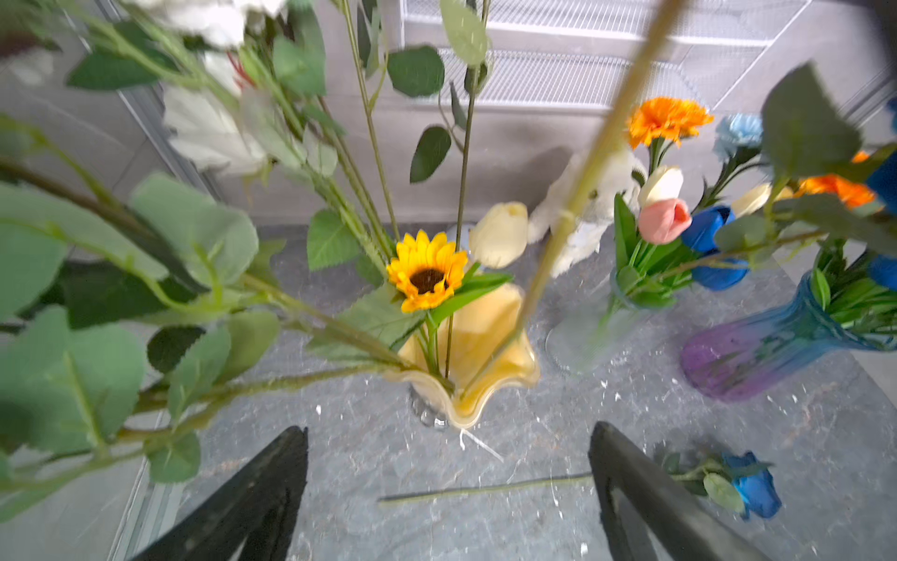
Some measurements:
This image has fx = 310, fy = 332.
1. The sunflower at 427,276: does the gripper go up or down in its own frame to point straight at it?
down
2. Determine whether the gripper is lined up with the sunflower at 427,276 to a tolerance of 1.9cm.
nope
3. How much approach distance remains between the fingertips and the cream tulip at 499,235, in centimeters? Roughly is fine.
roughly 12cm
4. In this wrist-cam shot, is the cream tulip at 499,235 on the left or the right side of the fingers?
right
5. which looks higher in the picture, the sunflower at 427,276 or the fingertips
the sunflower at 427,276
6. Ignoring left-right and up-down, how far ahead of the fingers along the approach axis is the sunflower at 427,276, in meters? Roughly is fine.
roughly 0.17m
